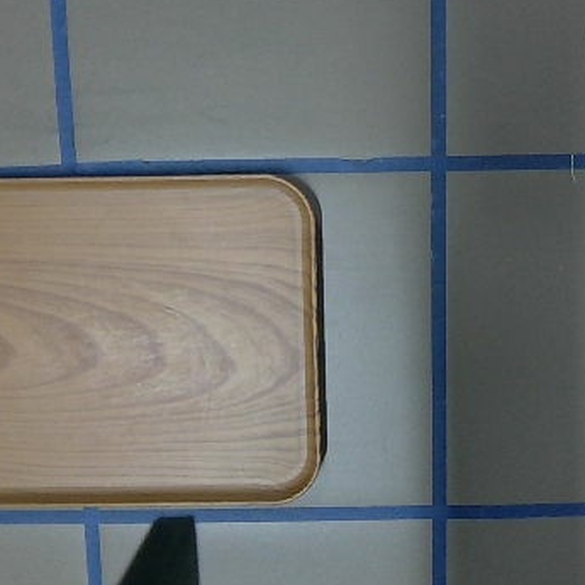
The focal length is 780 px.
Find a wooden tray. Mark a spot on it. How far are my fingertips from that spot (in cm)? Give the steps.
Where the fingertips would meet: pixel (431, 531), depth ~ 16.0 cm
Wooden tray: pixel (78, 341), depth ~ 52.7 cm
Ahead = object depth - fingertip depth = 52.7 - 16.0 = 36.7 cm
Right of the fingertips ~ -21.0 cm
Down from the fingertips ~ 0.6 cm
Straight-line distance = sqrt(ahead**2 + right**2 + down**2) = sqrt(36.7**2 + (-21.0)**2 + 0.6**2) = 42.3 cm
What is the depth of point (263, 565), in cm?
54.8
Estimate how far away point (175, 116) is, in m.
0.510
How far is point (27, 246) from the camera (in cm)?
52.0
